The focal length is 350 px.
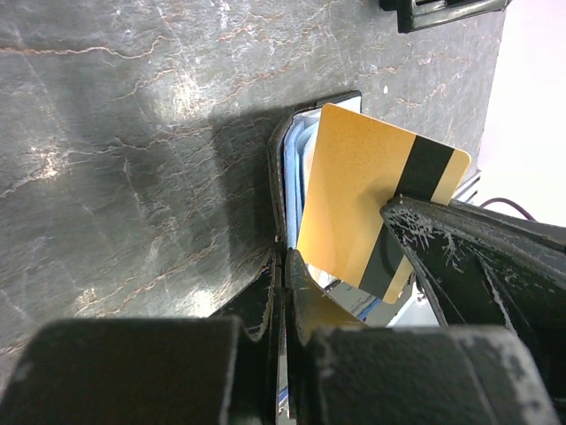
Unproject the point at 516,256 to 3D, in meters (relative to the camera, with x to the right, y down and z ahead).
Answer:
(0.072, 0.013, 0.107)

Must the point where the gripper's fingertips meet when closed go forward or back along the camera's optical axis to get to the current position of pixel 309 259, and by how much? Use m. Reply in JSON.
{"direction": "forward", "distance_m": 0.020}

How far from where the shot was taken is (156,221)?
5.64 inches

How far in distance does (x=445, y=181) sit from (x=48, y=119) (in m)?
0.130

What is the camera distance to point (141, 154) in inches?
5.20

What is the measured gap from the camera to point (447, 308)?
134mm

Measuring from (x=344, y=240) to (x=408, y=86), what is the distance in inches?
8.90

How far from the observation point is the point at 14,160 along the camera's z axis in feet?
0.332

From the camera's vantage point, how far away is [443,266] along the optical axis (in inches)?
4.99

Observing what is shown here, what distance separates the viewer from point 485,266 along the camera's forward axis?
11.6 cm

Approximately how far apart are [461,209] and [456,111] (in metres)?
0.415

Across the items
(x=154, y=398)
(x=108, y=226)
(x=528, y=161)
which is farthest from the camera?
(x=528, y=161)

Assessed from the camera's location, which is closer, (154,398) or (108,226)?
(154,398)

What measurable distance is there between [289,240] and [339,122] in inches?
2.14

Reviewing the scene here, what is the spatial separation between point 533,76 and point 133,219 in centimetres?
72.0

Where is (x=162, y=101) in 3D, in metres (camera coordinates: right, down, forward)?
(-0.049, -0.043, 0.134)

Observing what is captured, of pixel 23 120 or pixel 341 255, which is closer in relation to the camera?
pixel 23 120

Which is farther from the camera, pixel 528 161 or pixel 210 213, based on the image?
pixel 528 161

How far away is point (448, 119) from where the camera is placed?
451mm

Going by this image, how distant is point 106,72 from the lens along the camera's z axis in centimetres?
11.6

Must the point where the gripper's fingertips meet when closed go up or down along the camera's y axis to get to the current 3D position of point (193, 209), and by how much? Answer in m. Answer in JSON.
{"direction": "up", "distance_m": 0.021}

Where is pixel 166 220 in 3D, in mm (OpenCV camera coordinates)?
(-52, 3, 147)

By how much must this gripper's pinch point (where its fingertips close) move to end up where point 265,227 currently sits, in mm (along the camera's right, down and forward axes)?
(-11, -11, 52)

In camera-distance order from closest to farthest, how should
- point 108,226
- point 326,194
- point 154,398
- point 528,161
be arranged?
1. point 154,398
2. point 108,226
3. point 326,194
4. point 528,161

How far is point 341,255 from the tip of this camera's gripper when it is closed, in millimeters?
29

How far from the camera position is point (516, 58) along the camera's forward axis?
60.8cm

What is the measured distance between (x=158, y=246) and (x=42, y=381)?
122 mm
